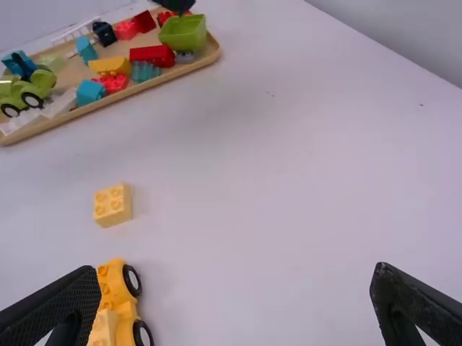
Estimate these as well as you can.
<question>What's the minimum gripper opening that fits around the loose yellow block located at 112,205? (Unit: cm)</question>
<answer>around 3.7 centimetres</answer>
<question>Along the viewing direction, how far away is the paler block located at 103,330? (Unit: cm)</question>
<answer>around 18.9 centimetres</answer>
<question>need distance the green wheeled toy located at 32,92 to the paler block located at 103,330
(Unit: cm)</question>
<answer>around 38.0 centimetres</answer>
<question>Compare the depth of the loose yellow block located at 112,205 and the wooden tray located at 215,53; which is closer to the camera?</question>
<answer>the loose yellow block</answer>
